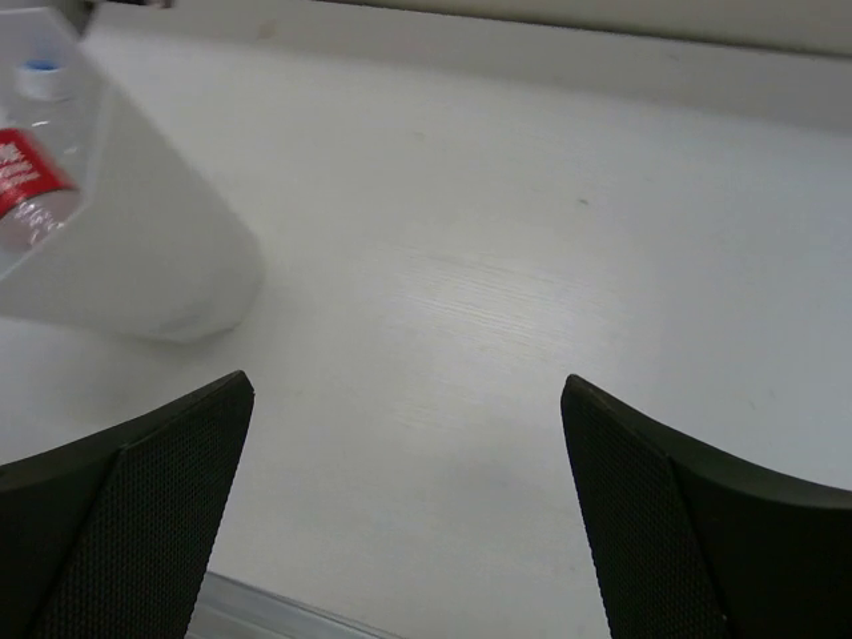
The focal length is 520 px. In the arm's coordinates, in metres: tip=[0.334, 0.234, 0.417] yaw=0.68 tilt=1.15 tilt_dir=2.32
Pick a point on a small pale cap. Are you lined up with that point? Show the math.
Small pale cap: at (40, 77)
Going straight down, the gripper lands at: (482, 441)
Offset right in the picture ~ -0.326 m
Offset up in the picture ~ 0.268 m
Picture right, in the arm's axes = (cos(yaw), sin(yaw)) = (cos(0.68), sin(0.68)) = (0.778, 0.629)
Picture up, in the arm's axes = (-sin(yaw), cos(yaw)) = (-0.629, 0.778)
Move = offset right * picture right + offset up * picture up = -0.326 * (0.778, 0.629) + 0.268 * (-0.629, 0.778) = (-0.422, 0.003) m
Goal = tip + move = (0.334, 0.234) + (-0.422, 0.003) = (-0.088, 0.237) m
Length of the move = sqrt((-0.422)**2 + 0.003**2) = 0.422 m
Lined up (within 0.02 m)? 0.422 >= 0.02, so no
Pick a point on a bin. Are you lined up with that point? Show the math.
Bin: at (147, 253)
Going straight down, the gripper lands at: (482, 441)
Offset right in the picture ~ -0.233 m
Offset up in the picture ~ 0.127 m
Picture right, in the arm's axes = (cos(yaw), sin(yaw)) = (cos(0.68), sin(0.68)) = (0.778, 0.629)
Picture up, in the arm's axes = (-sin(yaw), cos(yaw)) = (-0.629, 0.778)
Move = offset right * picture right + offset up * picture up = -0.233 * (0.778, 0.629) + 0.127 * (-0.629, 0.778) = (-0.261, -0.048) m
Goal = tip + move = (0.334, 0.234) + (-0.261, -0.048) = (0.073, 0.186) m
Length of the move = sqrt((-0.261)**2 + (-0.048)**2) = 0.265 m
Lined up (within 0.02 m)? 0.265 >= 0.02, so no
